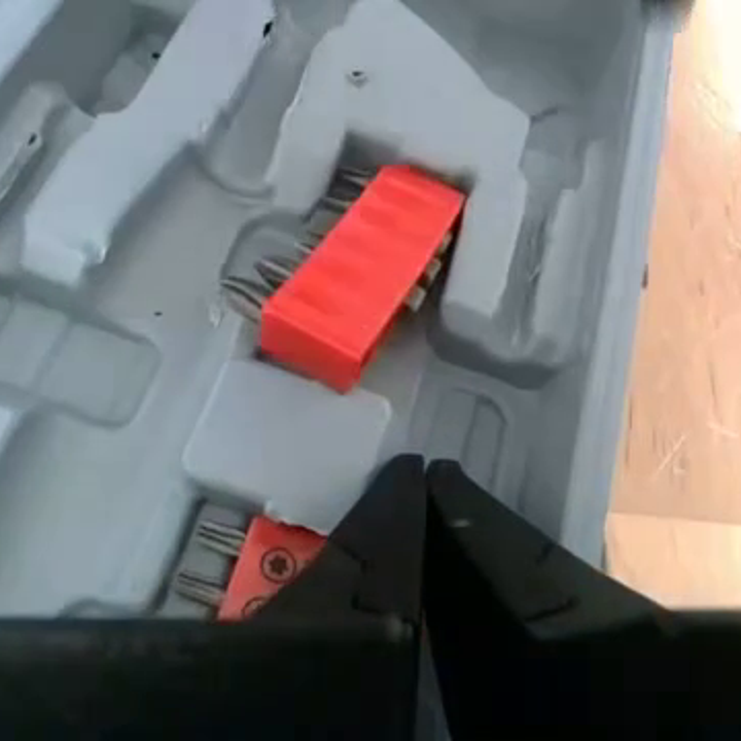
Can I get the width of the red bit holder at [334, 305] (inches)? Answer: ~0.7 inches.
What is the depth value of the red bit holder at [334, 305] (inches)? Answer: ~4.2 inches.
